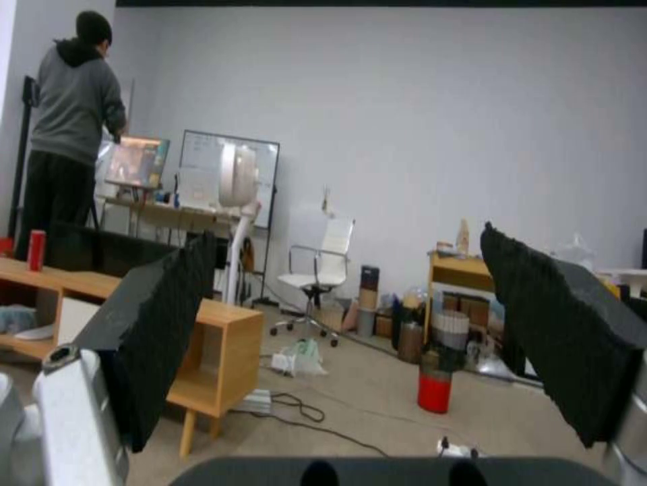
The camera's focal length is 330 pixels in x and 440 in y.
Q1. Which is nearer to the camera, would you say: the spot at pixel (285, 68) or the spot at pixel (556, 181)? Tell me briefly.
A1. The spot at pixel (556, 181) sits closer.

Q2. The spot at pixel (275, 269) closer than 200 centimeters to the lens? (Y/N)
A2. N

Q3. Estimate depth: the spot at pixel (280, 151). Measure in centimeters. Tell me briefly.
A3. Close to 439 centimeters.

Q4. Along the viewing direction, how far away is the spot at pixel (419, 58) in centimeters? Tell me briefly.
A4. The camera is 418 centimeters from the spot at pixel (419, 58).

